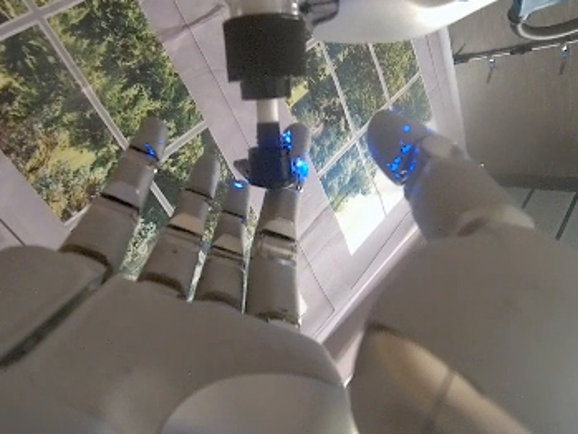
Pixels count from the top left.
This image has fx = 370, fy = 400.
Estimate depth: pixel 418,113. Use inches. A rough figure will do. 34 in or so.
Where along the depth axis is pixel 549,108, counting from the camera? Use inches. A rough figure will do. It's 68 in away.
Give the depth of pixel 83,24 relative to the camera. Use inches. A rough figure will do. Close to 17 in.
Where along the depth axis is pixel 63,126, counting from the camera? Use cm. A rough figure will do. Close to 43 cm.
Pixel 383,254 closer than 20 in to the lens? No
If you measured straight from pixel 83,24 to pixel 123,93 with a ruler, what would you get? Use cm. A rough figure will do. Around 8 cm, point to point.
